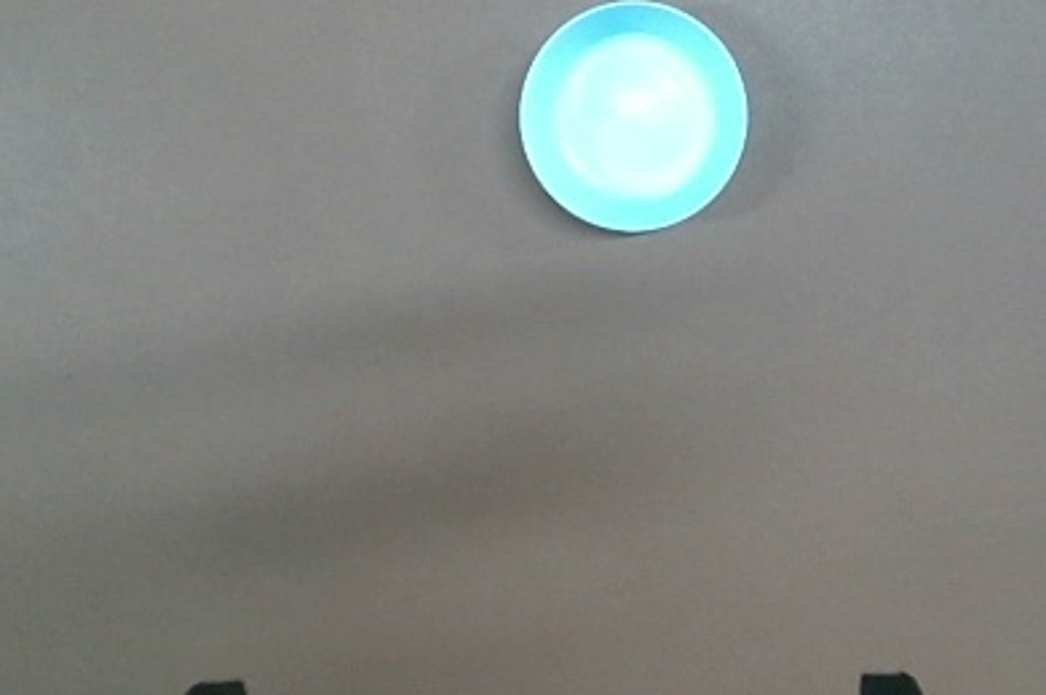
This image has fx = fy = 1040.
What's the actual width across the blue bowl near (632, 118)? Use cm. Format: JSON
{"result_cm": 12.4}
